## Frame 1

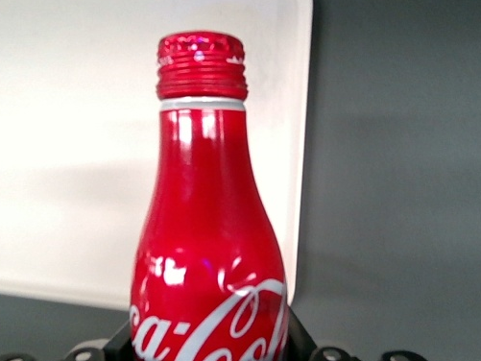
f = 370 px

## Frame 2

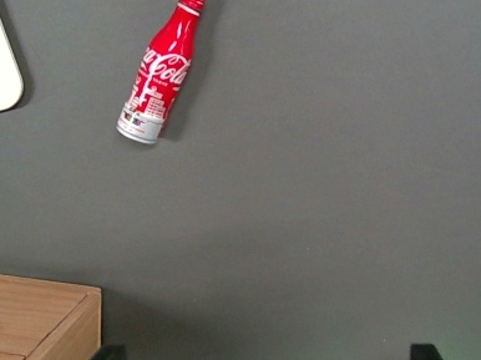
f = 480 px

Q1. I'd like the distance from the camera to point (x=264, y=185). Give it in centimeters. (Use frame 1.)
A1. That's 28.3 cm.

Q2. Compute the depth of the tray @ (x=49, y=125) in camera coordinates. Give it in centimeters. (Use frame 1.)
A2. Around 30.3 cm.

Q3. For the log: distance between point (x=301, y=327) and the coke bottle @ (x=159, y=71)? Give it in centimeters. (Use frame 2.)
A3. About 40.3 cm apart.

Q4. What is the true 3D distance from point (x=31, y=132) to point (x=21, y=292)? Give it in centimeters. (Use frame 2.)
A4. That's roughly 21.6 cm.

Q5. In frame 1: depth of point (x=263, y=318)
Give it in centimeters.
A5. Roughly 10.2 cm.

